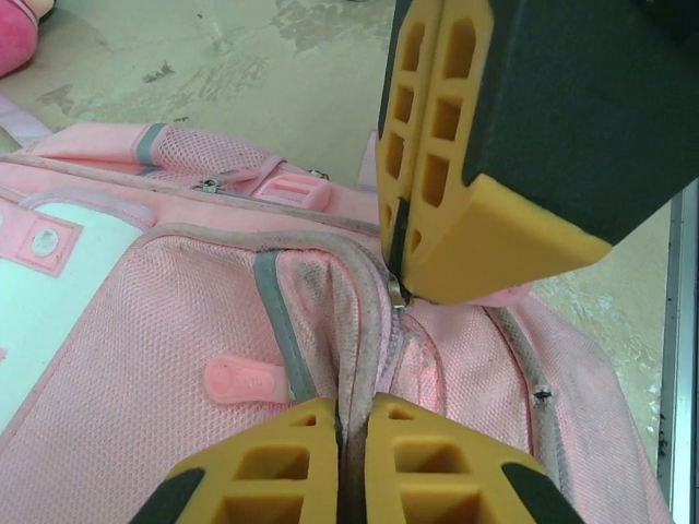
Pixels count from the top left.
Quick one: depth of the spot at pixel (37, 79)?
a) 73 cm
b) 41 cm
b
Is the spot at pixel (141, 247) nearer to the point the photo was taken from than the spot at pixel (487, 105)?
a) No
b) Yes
a
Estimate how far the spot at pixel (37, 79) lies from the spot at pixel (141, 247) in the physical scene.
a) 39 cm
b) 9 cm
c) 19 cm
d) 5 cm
a
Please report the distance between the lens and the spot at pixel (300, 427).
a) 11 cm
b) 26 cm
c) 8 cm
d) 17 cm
c
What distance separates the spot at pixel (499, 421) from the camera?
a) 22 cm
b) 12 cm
b
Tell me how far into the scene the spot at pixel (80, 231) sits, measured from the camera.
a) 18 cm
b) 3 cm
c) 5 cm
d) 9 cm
a
